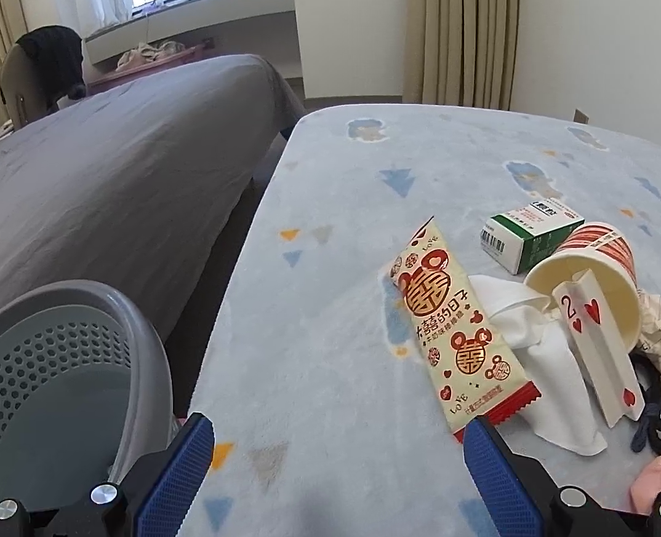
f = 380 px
1. Find the distance between the surface at [168, 25] and the camera.
1771 millimetres.
2. How far back from the lens is the surface at [659, 266]?
239 millimetres.
3. the depth at the surface at [311, 16]?
1593 millimetres.
4. What's the depth to the surface at [265, 420]?
175 millimetres.
